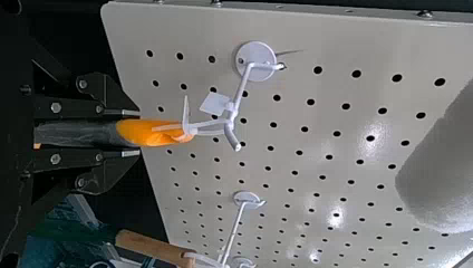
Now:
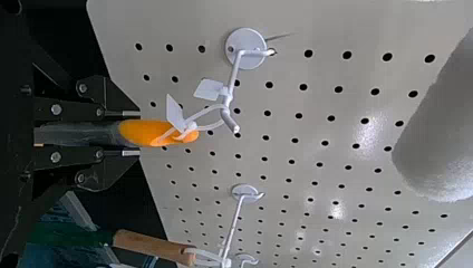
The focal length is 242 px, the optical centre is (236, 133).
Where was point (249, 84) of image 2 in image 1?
[257, 95]
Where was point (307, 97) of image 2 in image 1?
[314, 112]
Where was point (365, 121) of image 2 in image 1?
[370, 138]
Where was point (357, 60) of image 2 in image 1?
[366, 79]
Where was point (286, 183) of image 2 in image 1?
[288, 193]
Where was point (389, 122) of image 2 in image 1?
[395, 140]
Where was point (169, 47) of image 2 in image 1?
[179, 55]
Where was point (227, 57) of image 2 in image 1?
[236, 68]
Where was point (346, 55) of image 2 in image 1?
[355, 74]
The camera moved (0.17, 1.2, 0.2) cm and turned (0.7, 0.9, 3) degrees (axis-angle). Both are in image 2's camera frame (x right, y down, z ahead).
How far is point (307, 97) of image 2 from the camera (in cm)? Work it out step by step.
In image 1: (314, 112)
Lens distortion: small
Without the rotation = (314, 112) rotated by (-0.7, -0.9, -3) degrees = (309, 111)
Disparity in y = 111 - 97 = 14 px
Pixels from centre = 111 - 133 = -22 px
Depth = (focal length × move down - pixels from centre × move ahead) / disparity = (242 × 1.2 - (-22) × 0.2) / 14 = (290.4 - (-4.4)) / 14 = 294.8 / 14 = 21.1 cm
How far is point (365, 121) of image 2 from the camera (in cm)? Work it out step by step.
In image 1: (370, 138)
Lens distortion: small
Without the rotation = (370, 138) rotated by (-0.7, -0.9, -3) degrees = (365, 134)
Disparity in y = 134 - 121 = 13 px
Pixels from centre = 134 - 133 = 1 px
Depth = (focal length × move down - pixels from centre × move ahead) / disparity = (242 × 1.2 - 1 × 0.2) / 13 = (290.4 - 0.2) / 13 = 290.2 / 13 = 22.3 cm
